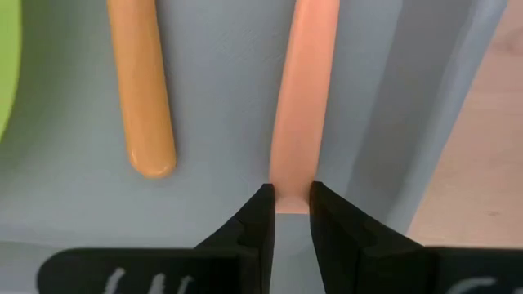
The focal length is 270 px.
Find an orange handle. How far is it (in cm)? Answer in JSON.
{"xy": [142, 90], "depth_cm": 10.1}
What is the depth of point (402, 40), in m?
0.101
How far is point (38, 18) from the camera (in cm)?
9.7
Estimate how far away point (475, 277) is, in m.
0.036
